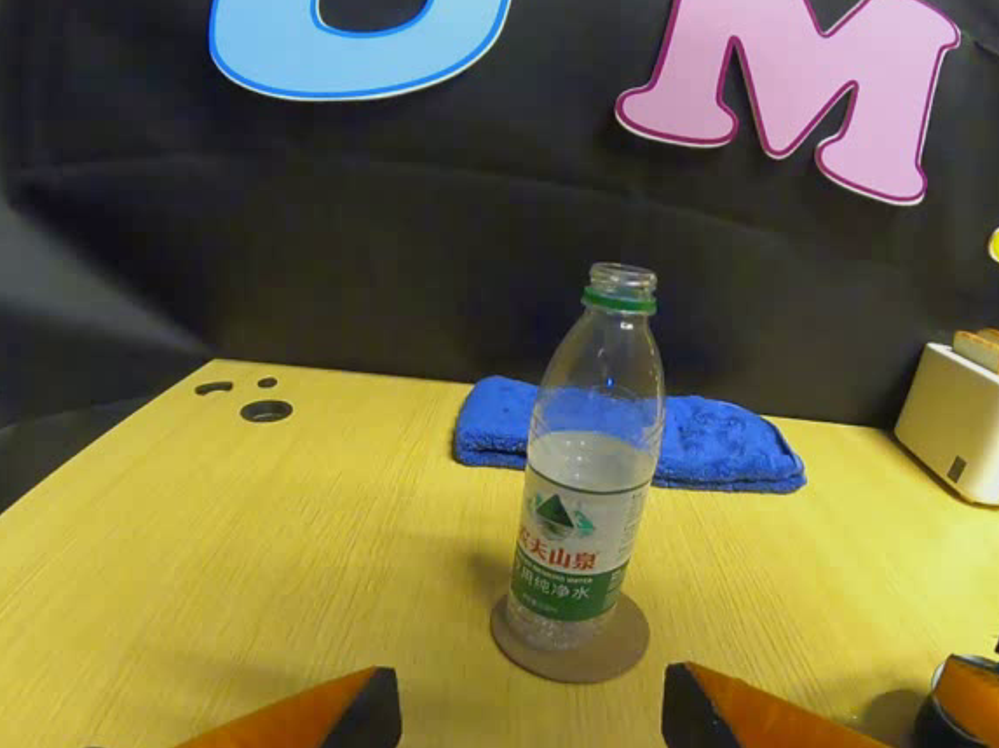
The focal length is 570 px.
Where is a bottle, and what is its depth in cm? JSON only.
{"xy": [595, 419], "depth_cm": 23.7}
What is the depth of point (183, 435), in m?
0.45
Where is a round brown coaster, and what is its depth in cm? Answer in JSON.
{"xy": [586, 663], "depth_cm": 29.3}
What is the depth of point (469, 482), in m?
0.46
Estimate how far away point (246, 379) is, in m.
0.56
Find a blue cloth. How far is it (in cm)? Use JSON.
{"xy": [726, 454], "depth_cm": 52.7}
